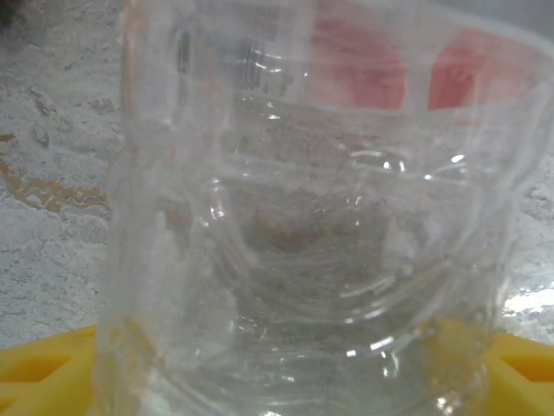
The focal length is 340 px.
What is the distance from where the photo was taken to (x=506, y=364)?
0.212 feet

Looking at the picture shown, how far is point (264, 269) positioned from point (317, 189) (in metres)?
0.026

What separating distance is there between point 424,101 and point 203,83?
59 millimetres

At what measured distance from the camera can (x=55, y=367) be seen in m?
0.070

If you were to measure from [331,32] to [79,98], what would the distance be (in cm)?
7.7

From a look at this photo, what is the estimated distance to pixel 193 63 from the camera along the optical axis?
0.095m

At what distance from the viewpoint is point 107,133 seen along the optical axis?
4.02 inches

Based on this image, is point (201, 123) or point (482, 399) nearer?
point (482, 399)

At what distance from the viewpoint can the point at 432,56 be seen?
0.275 ft

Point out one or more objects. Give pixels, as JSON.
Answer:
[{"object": "clear bottle", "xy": [303, 243]}]

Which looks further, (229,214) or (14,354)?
(229,214)

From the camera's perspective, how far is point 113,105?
10.1 centimetres

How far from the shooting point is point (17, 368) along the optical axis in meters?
0.067

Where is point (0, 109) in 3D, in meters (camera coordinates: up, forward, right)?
(0.032, 0.108, -0.090)

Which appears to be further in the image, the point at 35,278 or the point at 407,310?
the point at 35,278

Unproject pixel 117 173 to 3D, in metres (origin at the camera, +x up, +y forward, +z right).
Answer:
(0.011, 0.103, -0.050)

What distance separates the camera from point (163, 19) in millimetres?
95
